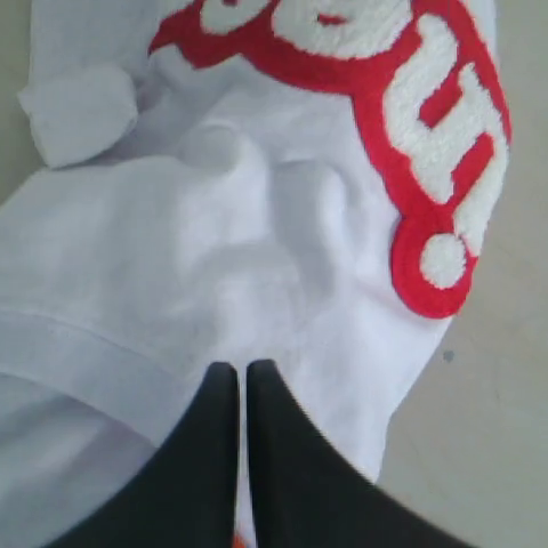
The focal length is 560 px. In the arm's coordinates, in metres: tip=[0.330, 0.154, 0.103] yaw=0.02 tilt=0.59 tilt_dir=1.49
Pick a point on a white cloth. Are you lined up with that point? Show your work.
White cloth: pixel (227, 234)
Going straight down, the gripper lands at: (225, 395)
Error right in the image ≈ -0.004 m
Error up in the image ≈ 0.047 m
Image right, in the arm's axes = (cos(yaw), sin(yaw)) = (cos(0.02), sin(0.02)) = (1.000, 0.020)
Image up, in the arm's axes = (-sin(yaw), cos(yaw)) = (-0.020, 1.000)
Move = error right × image right + error up × image up = -0.004 × (1.000, 0.020) + 0.047 × (-0.020, 1.000) = (-0.005, 0.047) m
Goal = tip + move = (0.330, 0.154) + (-0.005, 0.047) = (0.325, 0.201) m
Distance to move = √((-0.005)² + 0.047²) = 0.047 m
Lined up (within 0.02 m)? 0.047 ≥ 0.02, so no
